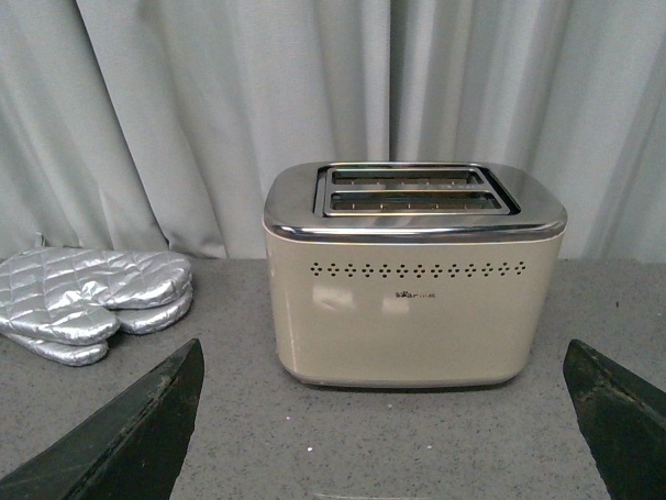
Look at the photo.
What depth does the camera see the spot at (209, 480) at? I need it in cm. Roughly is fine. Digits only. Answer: 34
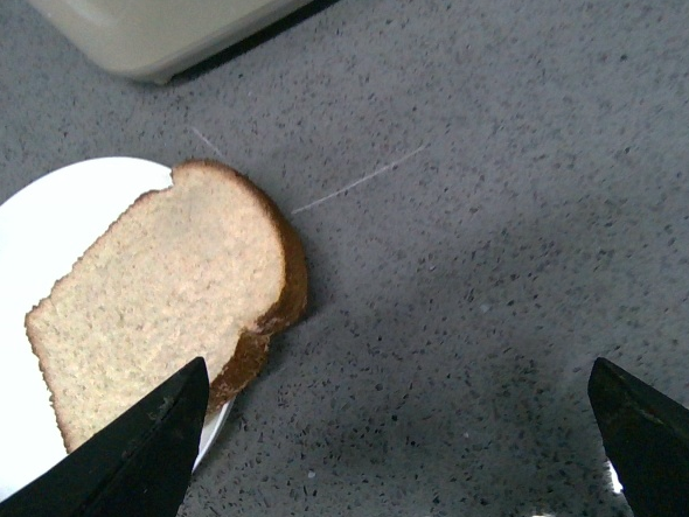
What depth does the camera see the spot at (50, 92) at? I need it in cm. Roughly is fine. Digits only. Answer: 29
